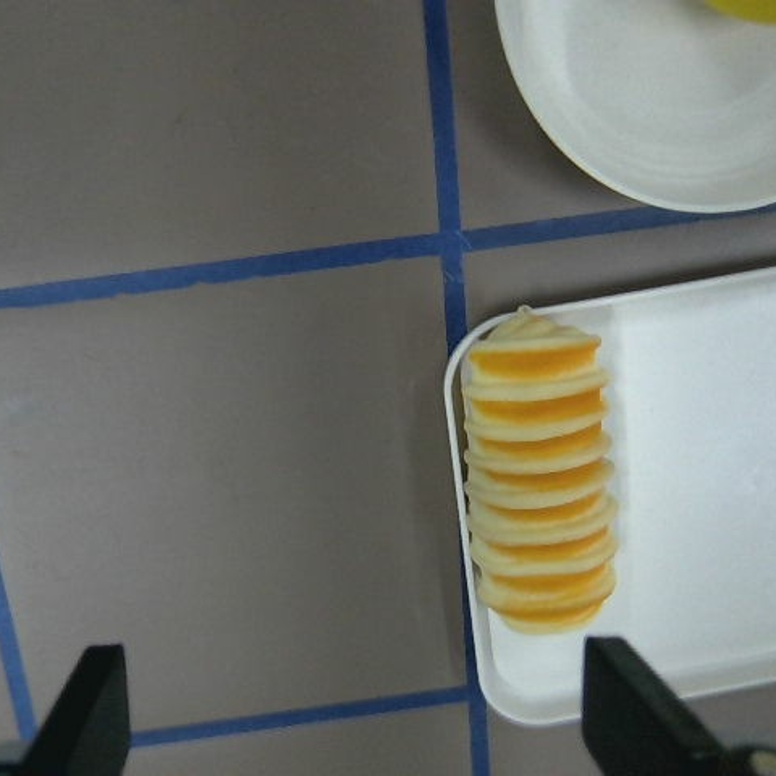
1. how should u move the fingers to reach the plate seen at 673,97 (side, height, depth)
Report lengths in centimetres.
right: 15.3 centimeters, up: 16.5 centimeters and forward: 18.7 centimeters
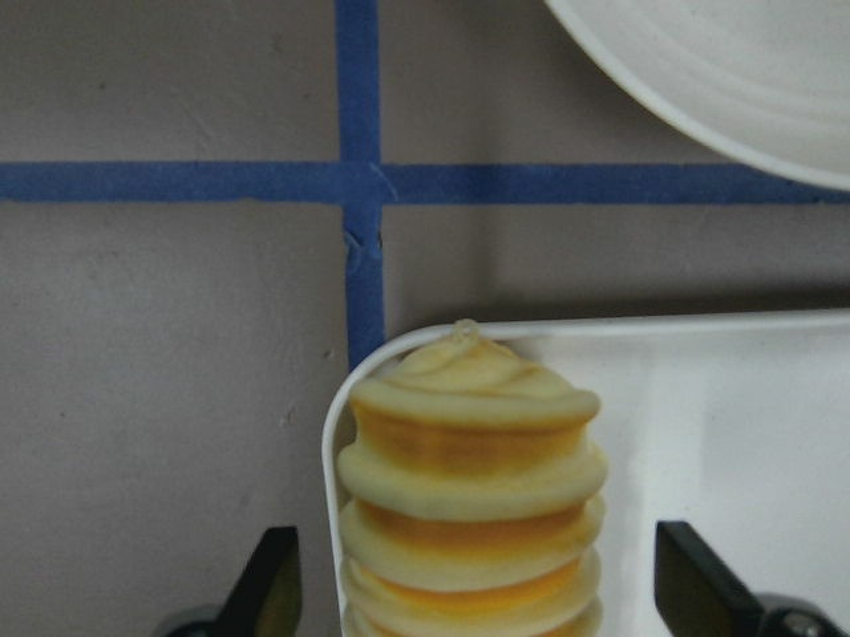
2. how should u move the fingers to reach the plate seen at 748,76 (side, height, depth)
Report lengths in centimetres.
right: 6.1 centimeters, up: 11.4 centimeters and back: 0.8 centimeters
